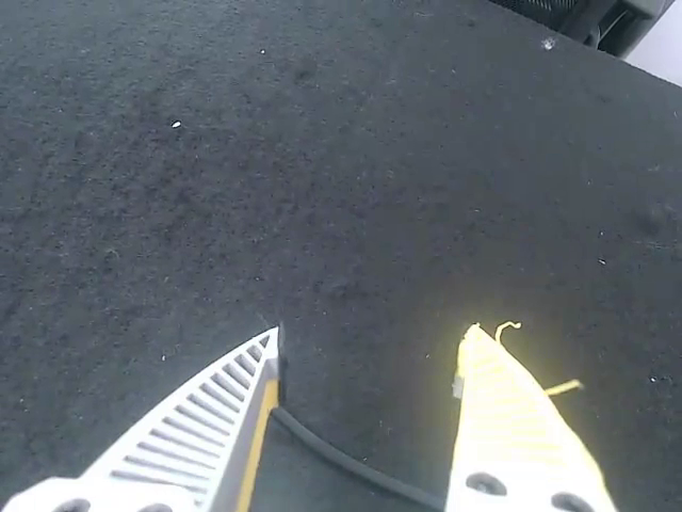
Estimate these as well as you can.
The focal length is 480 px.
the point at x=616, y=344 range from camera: 24.4 cm
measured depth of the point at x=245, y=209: 23.6 cm
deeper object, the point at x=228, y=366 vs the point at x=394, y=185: The point at x=394, y=185
